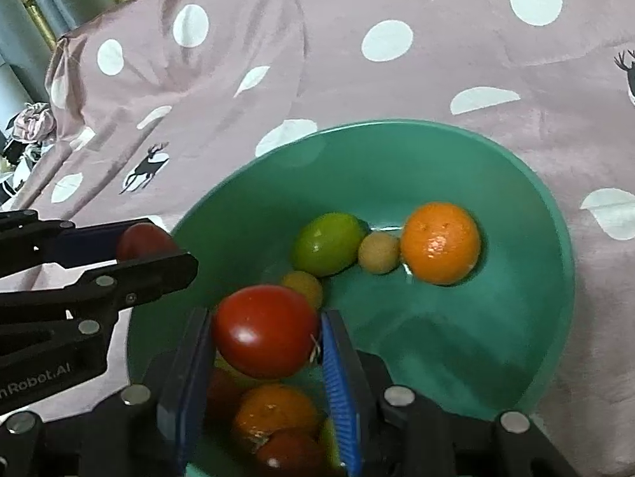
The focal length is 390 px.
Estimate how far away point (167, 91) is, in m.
0.641
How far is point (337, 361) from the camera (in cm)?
9.2
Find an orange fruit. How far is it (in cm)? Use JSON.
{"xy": [439, 245], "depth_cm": 18.9}
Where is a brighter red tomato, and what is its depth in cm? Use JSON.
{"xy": [266, 325], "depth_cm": 10.9}
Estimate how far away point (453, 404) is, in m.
0.161
